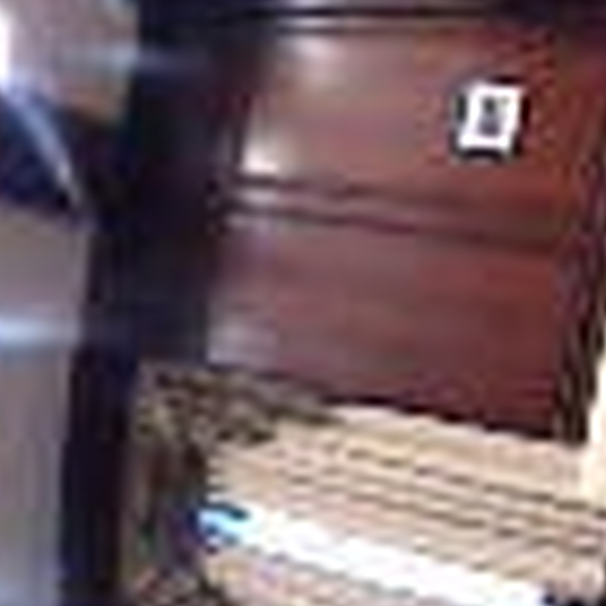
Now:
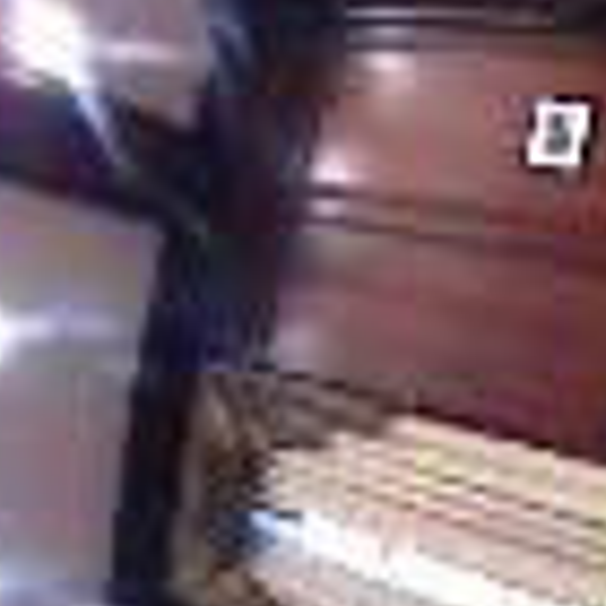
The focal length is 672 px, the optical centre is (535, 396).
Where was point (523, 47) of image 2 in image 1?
[453, 31]
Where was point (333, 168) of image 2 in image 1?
[263, 159]
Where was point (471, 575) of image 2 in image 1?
[424, 559]
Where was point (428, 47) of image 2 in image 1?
[357, 33]
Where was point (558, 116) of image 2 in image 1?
[489, 100]
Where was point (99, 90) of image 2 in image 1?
[25, 87]
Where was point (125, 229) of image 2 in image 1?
[52, 228]
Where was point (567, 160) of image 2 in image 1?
[499, 142]
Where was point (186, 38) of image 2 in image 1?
[110, 31]
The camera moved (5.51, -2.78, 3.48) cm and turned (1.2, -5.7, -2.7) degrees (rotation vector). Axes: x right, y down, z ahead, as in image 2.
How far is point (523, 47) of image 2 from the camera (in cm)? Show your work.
In image 1: (453, 31)
Lens distortion: too large to triangulate
Depth ≈ 324.3 cm
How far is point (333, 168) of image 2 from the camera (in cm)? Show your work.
In image 1: (263, 159)
Lens distortion: too large to triangulate
Depth ≈ 363.5 cm
